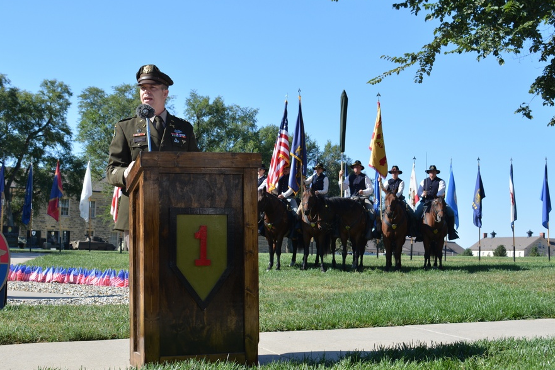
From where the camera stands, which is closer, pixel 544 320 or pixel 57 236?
pixel 544 320

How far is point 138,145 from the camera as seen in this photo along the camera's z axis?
194 inches

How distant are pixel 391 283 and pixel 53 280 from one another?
719cm

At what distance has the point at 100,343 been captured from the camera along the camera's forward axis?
5465mm

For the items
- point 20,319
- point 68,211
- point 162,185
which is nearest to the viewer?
point 162,185

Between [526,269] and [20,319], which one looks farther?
[526,269]

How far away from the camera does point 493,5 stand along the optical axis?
9.66 metres

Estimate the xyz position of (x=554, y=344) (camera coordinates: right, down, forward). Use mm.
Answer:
(2260, 1302, 5234)

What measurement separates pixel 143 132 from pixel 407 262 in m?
20.7

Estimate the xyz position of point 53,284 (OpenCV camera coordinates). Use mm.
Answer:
(-4598, 2053, 13053)

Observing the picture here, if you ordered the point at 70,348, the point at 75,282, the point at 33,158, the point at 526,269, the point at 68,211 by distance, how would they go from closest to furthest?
1. the point at 70,348
2. the point at 75,282
3. the point at 526,269
4. the point at 33,158
5. the point at 68,211

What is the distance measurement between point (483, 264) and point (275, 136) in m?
50.1

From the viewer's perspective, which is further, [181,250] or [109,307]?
[109,307]

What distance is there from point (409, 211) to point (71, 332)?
45.3 ft

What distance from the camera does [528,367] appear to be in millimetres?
4351

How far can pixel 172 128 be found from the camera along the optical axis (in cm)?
510

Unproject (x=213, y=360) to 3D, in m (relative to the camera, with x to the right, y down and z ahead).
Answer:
(-0.42, 1.16, 4.18)

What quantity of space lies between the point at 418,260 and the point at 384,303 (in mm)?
20071

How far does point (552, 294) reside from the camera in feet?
31.7

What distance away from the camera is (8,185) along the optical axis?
55027 millimetres

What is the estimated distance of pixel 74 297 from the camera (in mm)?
9812

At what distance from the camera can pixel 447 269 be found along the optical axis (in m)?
18.2

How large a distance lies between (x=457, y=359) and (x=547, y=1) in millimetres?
6961
